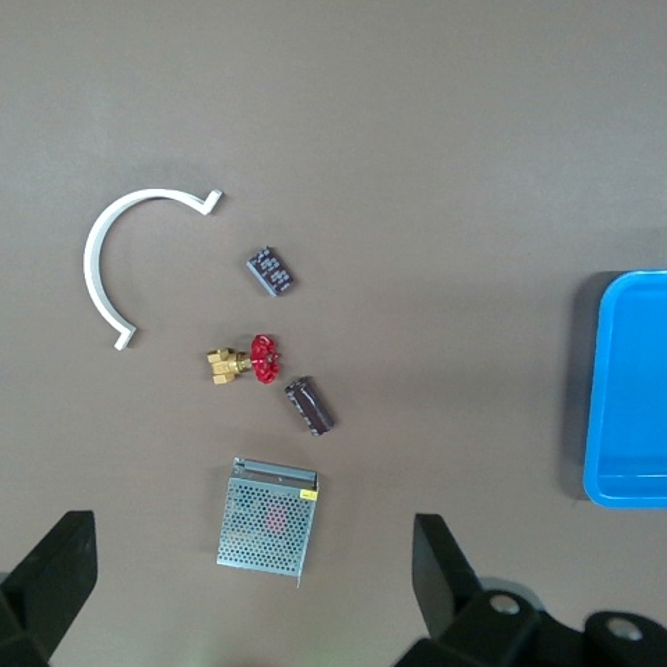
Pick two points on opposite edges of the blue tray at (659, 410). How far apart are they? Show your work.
Physical span ≈ 26.1 cm
Edges: (655, 271), (655, 506)
Span in the image = 506 - 271 = 235 px
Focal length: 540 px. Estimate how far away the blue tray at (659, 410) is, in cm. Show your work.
Distance from the camera = focal length * physical span / span in the image = 540 * 26.1 / 235 = 60.0 cm
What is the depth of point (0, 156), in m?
0.565
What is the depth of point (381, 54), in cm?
53.7
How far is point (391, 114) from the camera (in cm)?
54.9
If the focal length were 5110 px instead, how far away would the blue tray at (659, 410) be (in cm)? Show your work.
Distance from the camera = focal length * physical span / span in the image = 5110 * 26.1 / 235 = 567.5 cm
